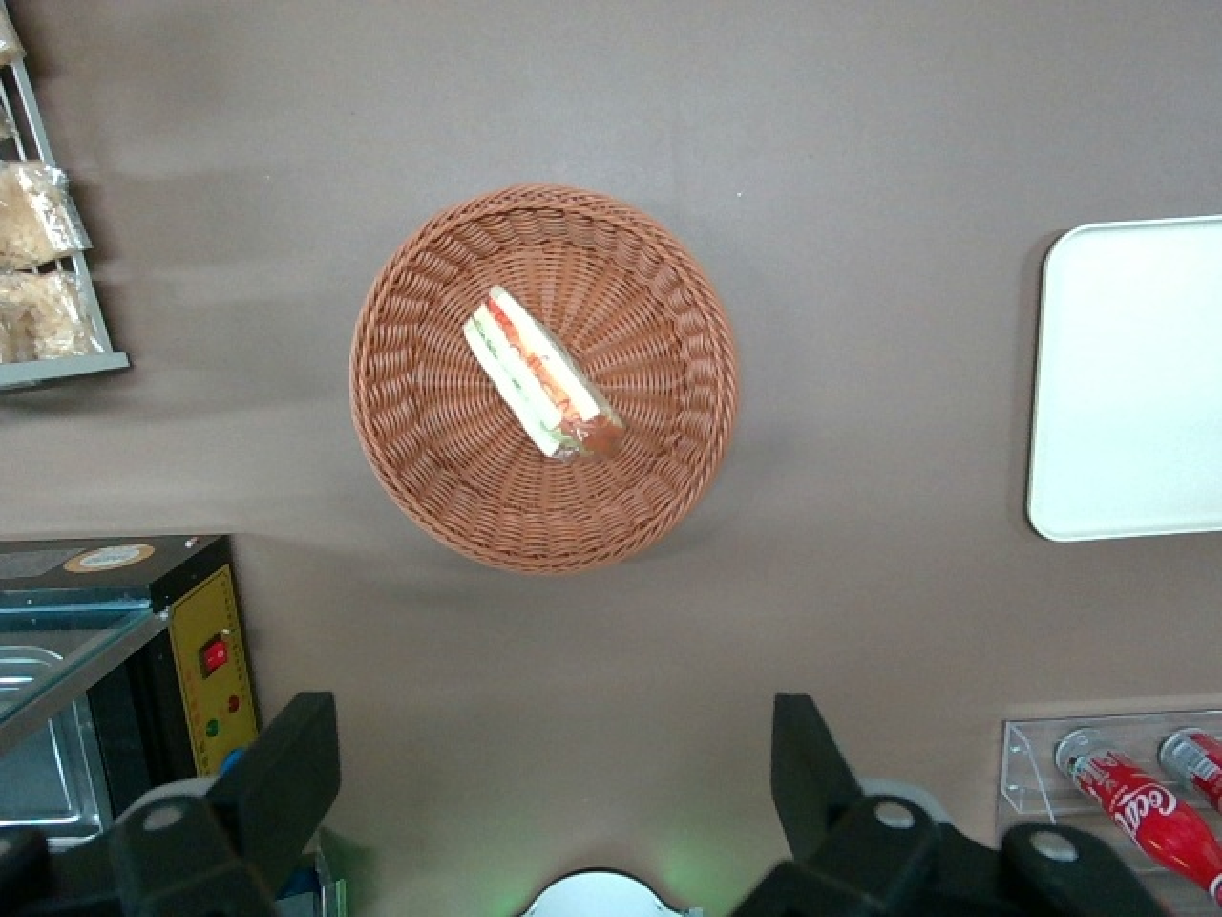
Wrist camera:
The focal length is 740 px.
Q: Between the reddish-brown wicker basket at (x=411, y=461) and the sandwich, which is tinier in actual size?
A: The sandwich.
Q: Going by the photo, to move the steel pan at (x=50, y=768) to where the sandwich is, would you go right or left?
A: Right.
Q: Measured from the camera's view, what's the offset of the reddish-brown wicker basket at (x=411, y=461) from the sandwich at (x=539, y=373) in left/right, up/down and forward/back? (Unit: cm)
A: 11.1 cm to the left, 6.0 cm down, 8.1 cm forward.
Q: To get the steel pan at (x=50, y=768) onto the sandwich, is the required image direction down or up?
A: Up.
